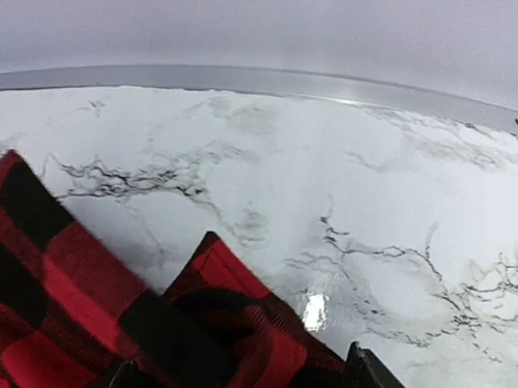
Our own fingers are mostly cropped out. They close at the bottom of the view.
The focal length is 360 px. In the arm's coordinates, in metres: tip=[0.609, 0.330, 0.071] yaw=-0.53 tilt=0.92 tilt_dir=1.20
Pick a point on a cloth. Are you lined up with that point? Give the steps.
Cloth: at (24, 309)
Spot straight below the gripper: (259, 372)
Offset right in the image ≈ -0.096 m
Offset up in the image ≈ 0.021 m
Image right, in the arm's axes = (cos(yaw), sin(yaw)) = (cos(-0.53), sin(-0.53)) = (0.863, -0.506)
Image up, in the arm's axes = (-sin(yaw), cos(yaw)) = (0.506, 0.863)
Move = offset right × image right + offset up × image up = -0.096 × (0.863, -0.506) + 0.021 × (0.506, 0.863) = (-0.072, 0.067) m
New position = tip + move = (0.609, 0.330) + (-0.072, 0.067) = (0.537, 0.397) m
Length of the move = √((-0.072)² + 0.067²) = 0.098 m
Lined up (within 0.02 m)? 0.098 ≥ 0.02, so no
